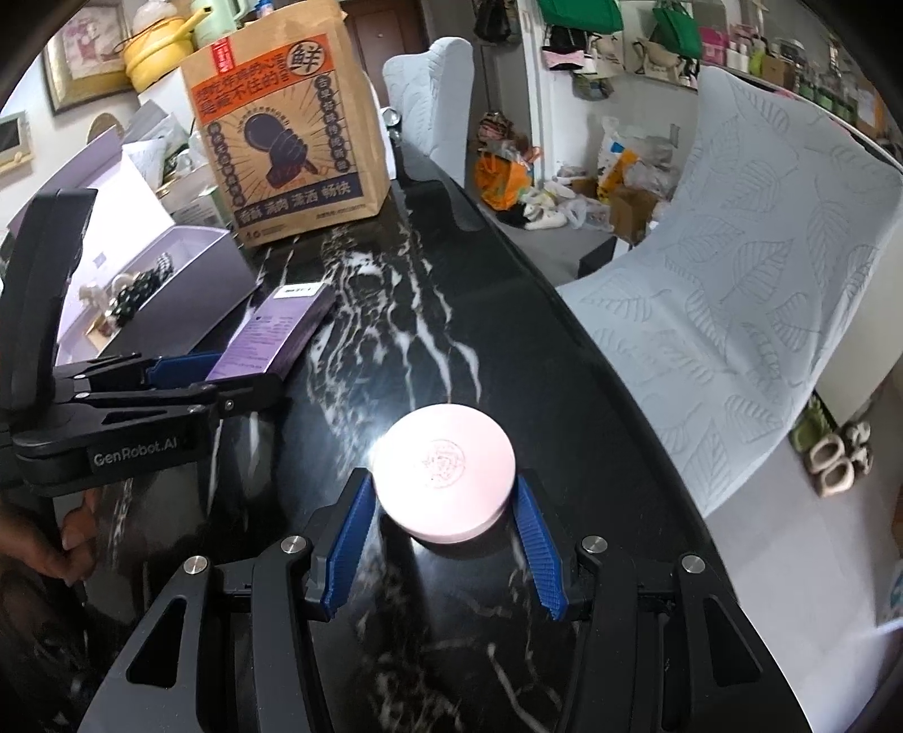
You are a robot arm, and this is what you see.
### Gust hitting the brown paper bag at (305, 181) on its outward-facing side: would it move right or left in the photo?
Right

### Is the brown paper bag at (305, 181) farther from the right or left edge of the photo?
Right

